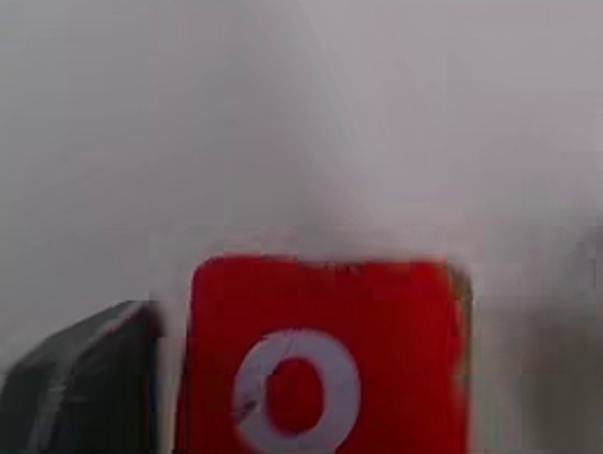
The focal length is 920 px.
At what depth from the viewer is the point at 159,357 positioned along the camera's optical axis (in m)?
0.107

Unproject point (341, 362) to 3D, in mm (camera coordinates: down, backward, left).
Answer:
(14, -97, -4)

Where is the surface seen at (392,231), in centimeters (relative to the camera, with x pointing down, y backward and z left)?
(0.1, -11.3, -1.1)

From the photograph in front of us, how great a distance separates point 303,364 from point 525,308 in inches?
1.12

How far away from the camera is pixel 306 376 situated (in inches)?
3.79

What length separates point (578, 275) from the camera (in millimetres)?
108

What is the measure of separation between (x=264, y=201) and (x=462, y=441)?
4.0 cm

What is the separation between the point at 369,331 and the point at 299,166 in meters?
0.029

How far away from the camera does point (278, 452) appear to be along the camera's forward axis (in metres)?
0.094

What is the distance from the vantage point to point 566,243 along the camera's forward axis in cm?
10.9

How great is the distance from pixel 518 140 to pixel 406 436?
0.135 ft

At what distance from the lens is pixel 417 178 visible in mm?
115

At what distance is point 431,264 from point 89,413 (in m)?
0.040

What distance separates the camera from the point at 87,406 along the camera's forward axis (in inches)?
3.17

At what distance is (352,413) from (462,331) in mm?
15

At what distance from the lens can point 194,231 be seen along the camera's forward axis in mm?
117

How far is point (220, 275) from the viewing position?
0.332 feet

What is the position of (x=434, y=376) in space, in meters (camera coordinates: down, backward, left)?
(0.016, -0.096, -0.014)
